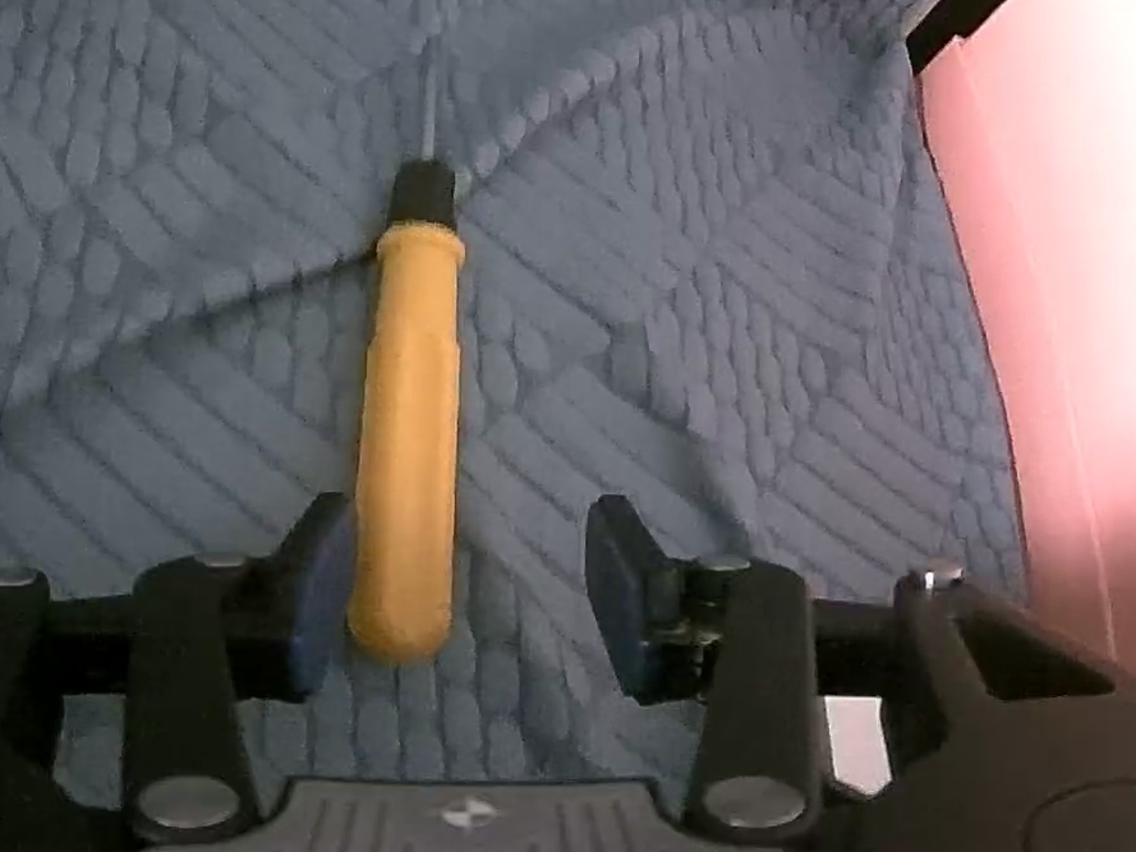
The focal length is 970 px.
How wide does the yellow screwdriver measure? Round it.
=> 0.02 m.
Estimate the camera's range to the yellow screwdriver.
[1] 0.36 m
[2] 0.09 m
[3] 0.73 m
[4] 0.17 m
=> [4] 0.17 m
